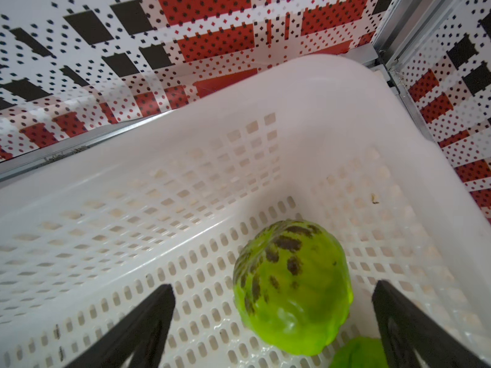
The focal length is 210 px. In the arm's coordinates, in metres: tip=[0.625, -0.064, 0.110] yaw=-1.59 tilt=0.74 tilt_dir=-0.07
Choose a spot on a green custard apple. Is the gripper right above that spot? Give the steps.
Green custard apple: at (290, 277)
Where the gripper would land: (269, 293)
Gap right in the image ≈ 0.011 m
Gap up in the image ≈ 0.007 m
Image right, in the arm's axes = (cos(yaw), sin(yaw)) = (cos(-1.59), sin(-1.59)) = (-0.019, -1.000)
Image up, in the arm's axes = (-sin(yaw), cos(yaw)) = (1.000, -0.019)
Move = gap right · image right + gap up · image up = 0.011 · (-0.019, -1.000) + 0.007 · (1.000, -0.019) = (0.007, -0.011) m
New position = tip + move = (0.625, -0.064) + (0.007, -0.011) = (0.632, -0.075) m
Distance to move = √(0.007² + (-0.011)²) = 0.013 m
Lined up (within 0.02 m)? 0.013 < 0.02, so yes
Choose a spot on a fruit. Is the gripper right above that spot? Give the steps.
Fruit: at (362, 353)
Where the gripper would land: (269, 293)
Gap right in the image ≈ 0.061 m
Gap up in the image ≈ -0.039 m
Image right, in the arm's axes = (cos(yaw), sin(yaw)) = (cos(-1.59), sin(-1.59)) = (-0.019, -1.000)
Image up, in the arm's axes = (-sin(yaw), cos(yaw)) = (1.000, -0.019)
Move = gap right · image right + gap up · image up = 0.061 · (-0.019, -1.000) + (-0.039) · (1.000, -0.019) = (-0.040, -0.060) m
New position = tip + move = (0.625, -0.064) + (-0.040, -0.060) = (0.585, -0.124) m
Distance to move = √((-0.040)² + (-0.060)²) = 0.072 m
Lined up (within 0.02 m)? 0.072 ≥ 0.02, so no
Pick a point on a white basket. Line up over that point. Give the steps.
White basket: at (305, 142)
Where the gripper would land: (269, 293)
Gap right in the image ≈ 0.024 m
Gap up in the image ≈ 0.084 m
Image right, in the arm's axes = (cos(yaw), sin(yaw)) = (cos(-1.59), sin(-1.59)) = (-0.019, -1.000)
Image up, in the arm's axes = (-sin(yaw), cos(yaw)) = (1.000, -0.019)
Move = gap right · image right + gap up · image up = 0.024 · (-0.019, -1.000) + 0.084 · (1.000, -0.019) = (0.084, -0.026) m
New position = tip + move = (0.625, -0.064) + (0.084, -0.026) = (0.709, -0.090) m
Distance to move = √(0.084² + (-0.026)²) = 0.088 m
Lined up before moving (within 0.02 m)? 0.088 ≥ 0.02, so no
